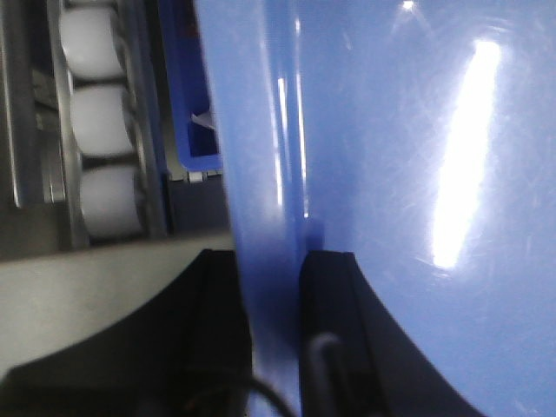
The range from the camera to point (284, 317) is 101 mm.
Looking through the camera, point (500, 124) is about 136 mm away.
The scene depth at point (116, 128) is 200 mm.
